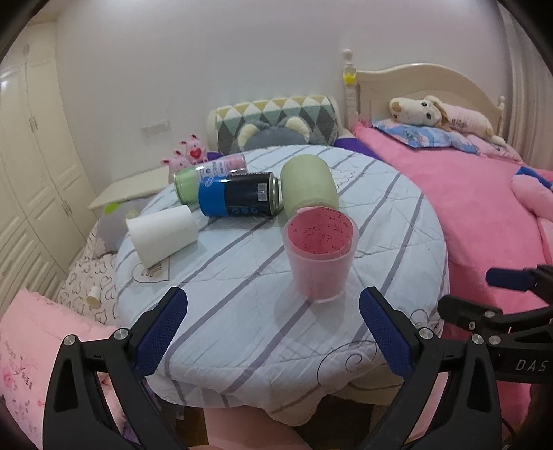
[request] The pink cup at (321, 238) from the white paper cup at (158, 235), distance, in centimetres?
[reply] ~18.9cm
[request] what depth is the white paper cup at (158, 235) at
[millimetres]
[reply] I'd estimate 232mm.
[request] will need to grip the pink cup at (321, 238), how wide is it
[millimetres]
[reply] Approximately 59mm.
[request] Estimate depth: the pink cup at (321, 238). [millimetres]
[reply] The depth is 213mm.
